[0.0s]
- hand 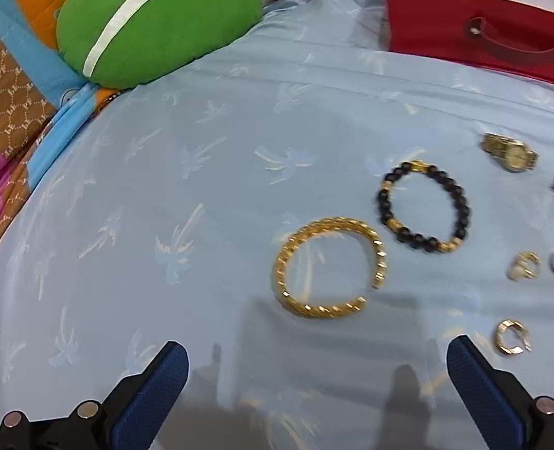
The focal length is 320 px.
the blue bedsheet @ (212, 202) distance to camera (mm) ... 223
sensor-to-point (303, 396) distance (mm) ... 129
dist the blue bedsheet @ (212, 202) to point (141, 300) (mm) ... 83
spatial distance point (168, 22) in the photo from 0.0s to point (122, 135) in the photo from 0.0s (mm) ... 211
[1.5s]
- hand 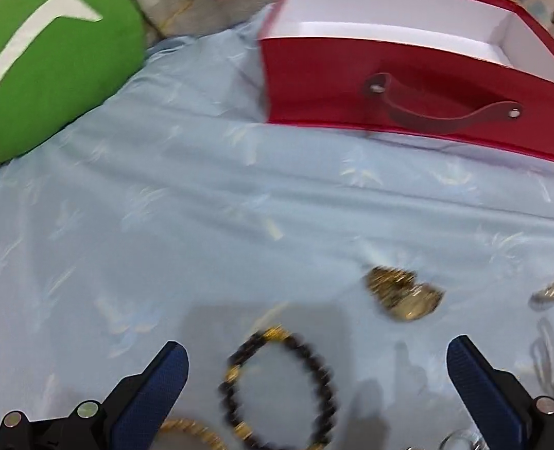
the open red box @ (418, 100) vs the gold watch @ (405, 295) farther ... open red box
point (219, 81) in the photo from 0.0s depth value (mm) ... 357
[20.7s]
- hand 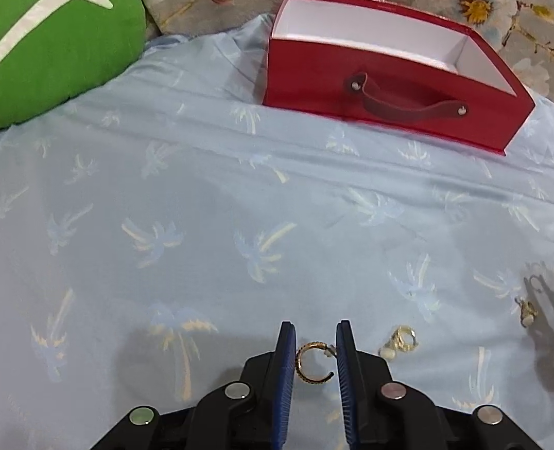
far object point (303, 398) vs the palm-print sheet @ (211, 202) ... palm-print sheet @ (211, 202)
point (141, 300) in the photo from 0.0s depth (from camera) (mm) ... 188
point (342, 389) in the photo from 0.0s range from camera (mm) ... 127
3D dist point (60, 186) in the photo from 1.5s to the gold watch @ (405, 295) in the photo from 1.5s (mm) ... 322
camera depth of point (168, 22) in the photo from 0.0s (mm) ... 401
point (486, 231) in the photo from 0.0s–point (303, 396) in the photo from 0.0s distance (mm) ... 135
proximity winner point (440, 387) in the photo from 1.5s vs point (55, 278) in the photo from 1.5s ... point (440, 387) in the photo from 1.5s
